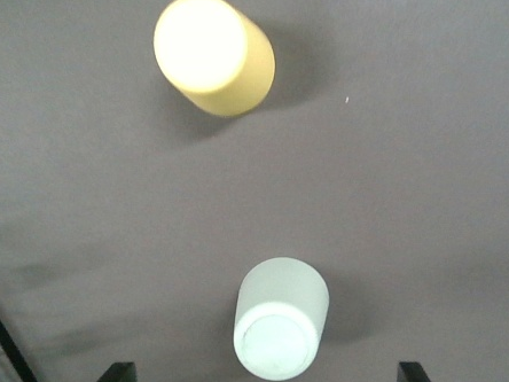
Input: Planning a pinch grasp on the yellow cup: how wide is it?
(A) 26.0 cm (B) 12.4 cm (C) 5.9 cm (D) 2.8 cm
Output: (C) 5.9 cm
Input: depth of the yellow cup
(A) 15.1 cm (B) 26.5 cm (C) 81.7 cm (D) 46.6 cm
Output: (B) 26.5 cm
